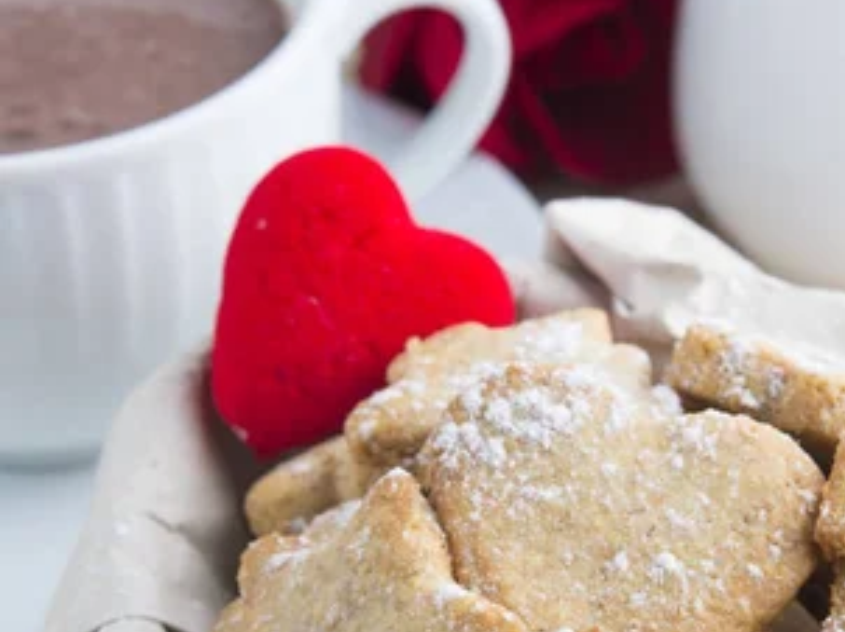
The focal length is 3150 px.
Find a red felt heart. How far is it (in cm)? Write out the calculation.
Pixel: (334, 295)
Endpoints: (225, 418), (407, 208)
Span in pixels = sqrt((407 - 225)^2 + (418 - 208)^2) = 278 px
Physical span: about 4.5 cm
Distance = focal length * physical span / span in pixels = 3150 * 4.5 / 278 = 51.0 cm
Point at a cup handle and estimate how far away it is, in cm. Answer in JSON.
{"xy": [477, 60], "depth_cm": 62.1}
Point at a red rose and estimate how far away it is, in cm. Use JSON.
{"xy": [561, 15], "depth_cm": 65.5}
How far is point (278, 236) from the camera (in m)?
0.504
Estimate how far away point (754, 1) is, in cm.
59.8
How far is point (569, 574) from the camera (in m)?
0.459
